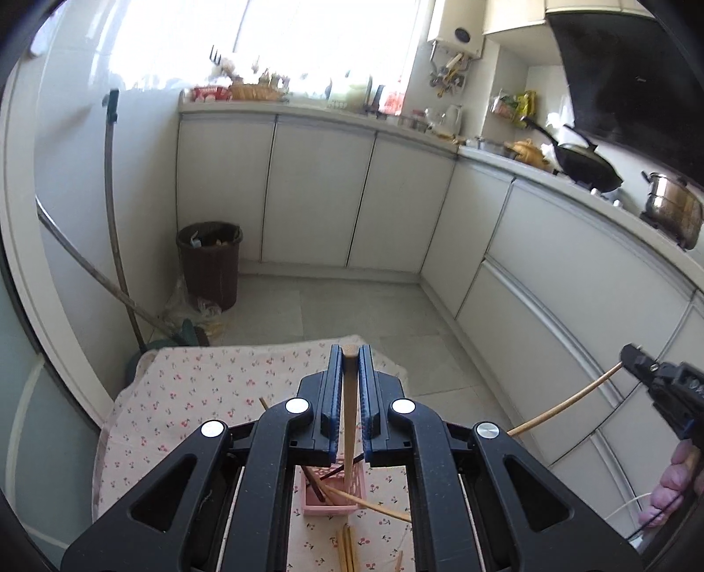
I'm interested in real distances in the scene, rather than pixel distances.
The segment joining pixel (533, 169) and pixel (335, 288) has a length of 98 centimetres.
Pixel (179, 243) lies at a distance from pixel (463, 232) of about 110 centimetres.
Measured from the camera, pixel (533, 169) is 66 centimetres away.
Straight-line distance, pixel (155, 231) to pixel (199, 283): 26 centimetres.
Relative to pixel (463, 232), pixel (335, 288) is further back by 23 centimetres.
Pixel (155, 231) has a depth from the camera of 77 centimetres.
The depth of pixel (274, 115) is 84 centimetres.
